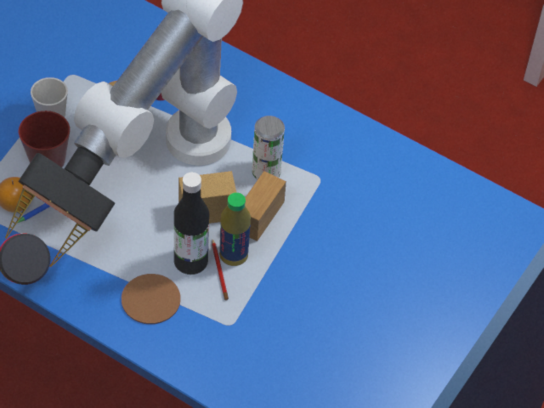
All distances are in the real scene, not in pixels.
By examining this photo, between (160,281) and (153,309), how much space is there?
5.9 centimetres

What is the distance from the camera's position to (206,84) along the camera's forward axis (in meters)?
2.692

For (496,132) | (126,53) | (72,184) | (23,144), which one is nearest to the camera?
(72,184)

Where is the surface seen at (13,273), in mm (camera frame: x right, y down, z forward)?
(-427, 114, 2553)

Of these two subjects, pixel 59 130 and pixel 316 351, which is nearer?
pixel 316 351

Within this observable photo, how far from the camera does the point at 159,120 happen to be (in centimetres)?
289.3

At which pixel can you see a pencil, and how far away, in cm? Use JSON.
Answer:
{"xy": [219, 270], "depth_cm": 268.6}

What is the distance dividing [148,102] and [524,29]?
1.796 m

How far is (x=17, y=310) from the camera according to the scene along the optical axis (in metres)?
3.521

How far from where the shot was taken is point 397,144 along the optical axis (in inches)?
113.61

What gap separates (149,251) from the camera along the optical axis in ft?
8.899

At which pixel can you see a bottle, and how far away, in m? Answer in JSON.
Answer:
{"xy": [235, 231], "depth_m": 2.620}

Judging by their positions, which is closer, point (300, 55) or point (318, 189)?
point (318, 189)

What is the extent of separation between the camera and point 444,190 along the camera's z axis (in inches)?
111.25

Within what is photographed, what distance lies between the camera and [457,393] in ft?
6.995

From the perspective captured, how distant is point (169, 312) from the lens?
2633mm

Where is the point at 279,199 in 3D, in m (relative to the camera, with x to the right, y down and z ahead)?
(0.013, -0.008, 2.749)

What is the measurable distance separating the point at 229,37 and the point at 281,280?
1490 millimetres

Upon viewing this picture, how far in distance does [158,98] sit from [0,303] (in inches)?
33.47
